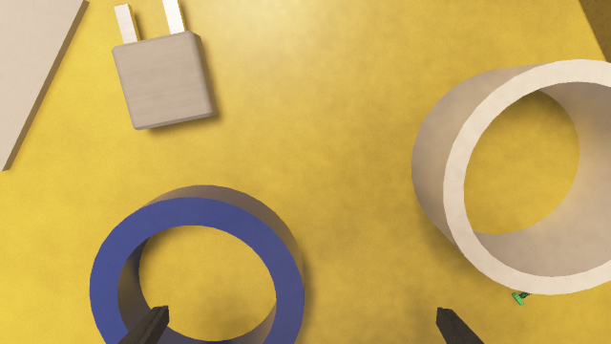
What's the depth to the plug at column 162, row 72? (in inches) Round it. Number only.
7
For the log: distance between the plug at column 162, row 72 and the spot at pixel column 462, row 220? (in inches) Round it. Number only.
6
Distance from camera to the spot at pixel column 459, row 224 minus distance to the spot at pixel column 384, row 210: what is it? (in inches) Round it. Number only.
-2
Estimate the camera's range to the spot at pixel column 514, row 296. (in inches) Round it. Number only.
8
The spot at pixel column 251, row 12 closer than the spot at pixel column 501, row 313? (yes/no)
yes
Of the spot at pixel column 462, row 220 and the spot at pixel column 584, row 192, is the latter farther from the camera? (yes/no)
yes
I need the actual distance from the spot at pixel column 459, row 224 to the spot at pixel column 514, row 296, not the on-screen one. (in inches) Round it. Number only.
3
